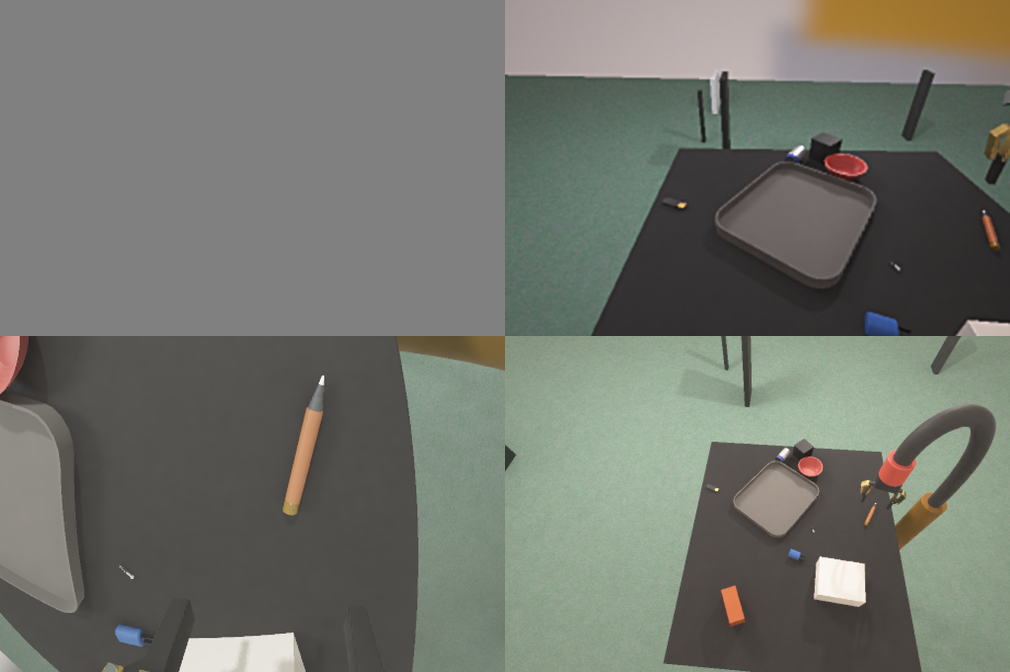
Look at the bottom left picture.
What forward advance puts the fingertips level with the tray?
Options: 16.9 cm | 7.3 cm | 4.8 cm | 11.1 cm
11.1 cm
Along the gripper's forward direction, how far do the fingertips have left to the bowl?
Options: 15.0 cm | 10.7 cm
10.7 cm
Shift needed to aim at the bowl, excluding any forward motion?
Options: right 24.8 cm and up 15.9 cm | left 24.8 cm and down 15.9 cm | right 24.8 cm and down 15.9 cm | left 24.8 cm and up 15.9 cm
left 24.8 cm and up 15.9 cm
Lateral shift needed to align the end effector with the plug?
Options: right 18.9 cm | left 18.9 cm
left 18.9 cm
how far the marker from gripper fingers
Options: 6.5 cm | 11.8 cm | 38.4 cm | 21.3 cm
11.8 cm
